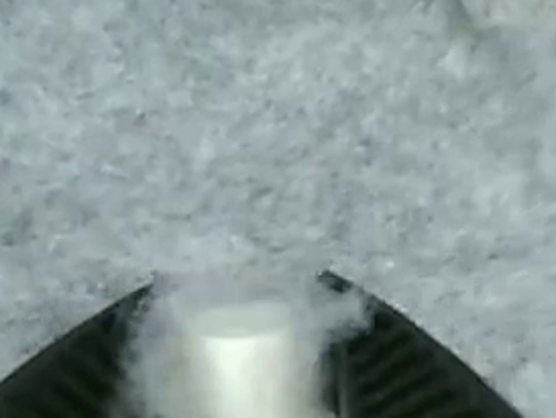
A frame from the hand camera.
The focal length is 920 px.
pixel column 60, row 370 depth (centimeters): 11
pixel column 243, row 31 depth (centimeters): 11
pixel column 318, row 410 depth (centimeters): 11
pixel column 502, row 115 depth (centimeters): 12
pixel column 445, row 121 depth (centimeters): 12
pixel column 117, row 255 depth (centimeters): 12
